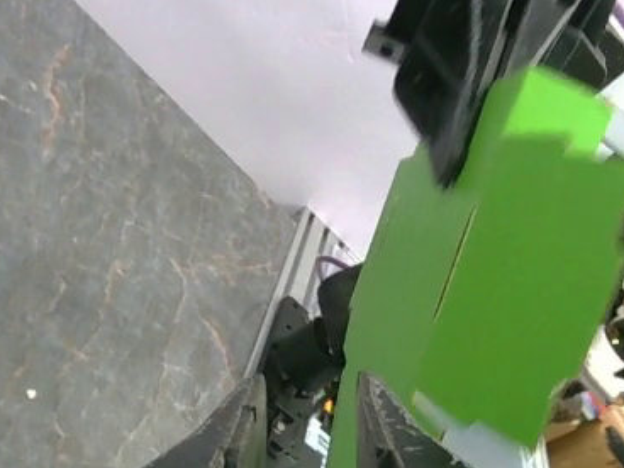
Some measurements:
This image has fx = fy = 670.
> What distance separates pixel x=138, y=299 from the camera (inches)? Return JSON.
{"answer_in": 22.9}
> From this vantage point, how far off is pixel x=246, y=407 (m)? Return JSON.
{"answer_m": 0.117}
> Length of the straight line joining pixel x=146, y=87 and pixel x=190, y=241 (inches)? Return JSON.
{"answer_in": 8.8}
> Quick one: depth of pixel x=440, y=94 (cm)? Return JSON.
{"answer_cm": 25.8}
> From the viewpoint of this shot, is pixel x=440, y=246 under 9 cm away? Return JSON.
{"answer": false}
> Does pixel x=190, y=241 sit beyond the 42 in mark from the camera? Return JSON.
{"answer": false}
